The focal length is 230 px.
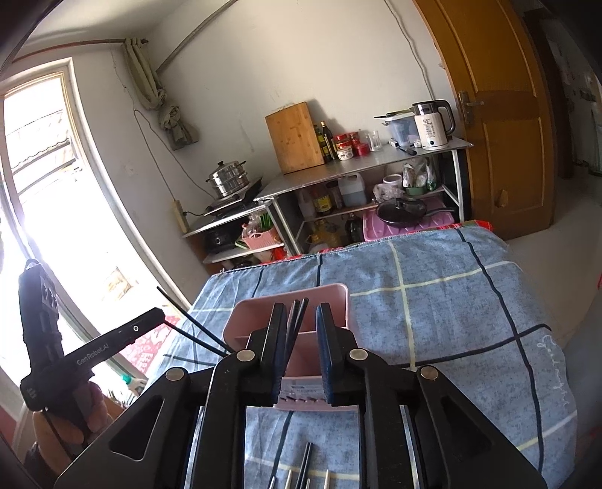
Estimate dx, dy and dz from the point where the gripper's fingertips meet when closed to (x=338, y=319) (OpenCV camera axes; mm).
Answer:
(46, 43, 136)

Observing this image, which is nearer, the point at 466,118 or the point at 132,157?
the point at 466,118

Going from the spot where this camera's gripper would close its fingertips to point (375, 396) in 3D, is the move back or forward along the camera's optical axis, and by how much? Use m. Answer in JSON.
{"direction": "back", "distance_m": 0.072}

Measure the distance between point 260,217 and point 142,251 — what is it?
82.2 cm

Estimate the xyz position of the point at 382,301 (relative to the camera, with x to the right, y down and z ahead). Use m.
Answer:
(0.144, 0.084, 0.376)

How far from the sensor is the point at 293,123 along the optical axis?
4.413 ft

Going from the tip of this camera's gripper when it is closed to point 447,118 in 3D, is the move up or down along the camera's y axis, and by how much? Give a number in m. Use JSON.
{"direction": "up", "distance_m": 0.687}

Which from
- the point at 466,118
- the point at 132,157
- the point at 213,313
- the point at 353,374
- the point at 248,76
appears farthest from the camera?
the point at 248,76

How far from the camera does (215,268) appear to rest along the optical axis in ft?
5.71

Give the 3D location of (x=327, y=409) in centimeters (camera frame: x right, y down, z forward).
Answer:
(3.7, 20.5, 25.3)

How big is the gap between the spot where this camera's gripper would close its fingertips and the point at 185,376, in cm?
7.6

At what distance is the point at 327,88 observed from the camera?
120.4 centimetres

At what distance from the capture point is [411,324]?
12.33 inches

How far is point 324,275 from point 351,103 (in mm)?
1272

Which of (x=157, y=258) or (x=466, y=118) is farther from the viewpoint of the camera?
(x=157, y=258)

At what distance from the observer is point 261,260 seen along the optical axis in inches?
70.52

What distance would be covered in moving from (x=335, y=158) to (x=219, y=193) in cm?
78.9

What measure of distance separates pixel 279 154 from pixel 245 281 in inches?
45.53

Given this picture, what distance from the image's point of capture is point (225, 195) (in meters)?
1.41

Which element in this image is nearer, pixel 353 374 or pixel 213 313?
pixel 353 374

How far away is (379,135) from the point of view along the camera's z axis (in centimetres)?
129.6

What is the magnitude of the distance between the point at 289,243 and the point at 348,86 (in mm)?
1085

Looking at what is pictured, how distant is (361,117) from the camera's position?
4.152 ft

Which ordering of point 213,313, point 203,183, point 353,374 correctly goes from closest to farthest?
point 353,374, point 213,313, point 203,183

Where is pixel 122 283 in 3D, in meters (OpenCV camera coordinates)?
(-3.148, 0.552, 3.211)

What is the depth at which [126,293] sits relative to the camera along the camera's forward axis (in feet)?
10.37

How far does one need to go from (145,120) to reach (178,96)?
360 mm
